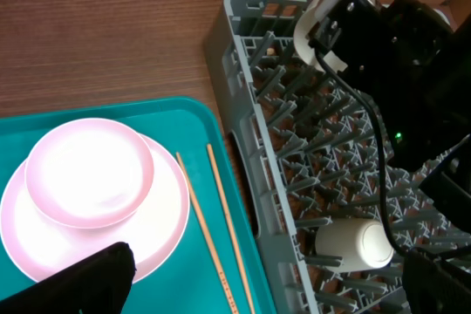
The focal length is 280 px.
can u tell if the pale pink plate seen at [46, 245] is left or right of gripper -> left
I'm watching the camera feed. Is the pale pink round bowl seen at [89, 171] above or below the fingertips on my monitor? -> above
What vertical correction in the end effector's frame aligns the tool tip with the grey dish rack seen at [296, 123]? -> 8.3 centimetres down
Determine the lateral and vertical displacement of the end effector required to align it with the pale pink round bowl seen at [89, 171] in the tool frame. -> 21.5 centimetres left, 9.0 centimetres down
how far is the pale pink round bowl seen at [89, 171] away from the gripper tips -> 32.2 centimetres
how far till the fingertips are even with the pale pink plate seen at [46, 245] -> 15.9 centimetres
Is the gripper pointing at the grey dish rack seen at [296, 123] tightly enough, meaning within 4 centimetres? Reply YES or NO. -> NO
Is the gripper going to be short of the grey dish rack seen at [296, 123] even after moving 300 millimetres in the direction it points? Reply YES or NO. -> YES
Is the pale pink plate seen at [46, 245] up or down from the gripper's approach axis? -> down
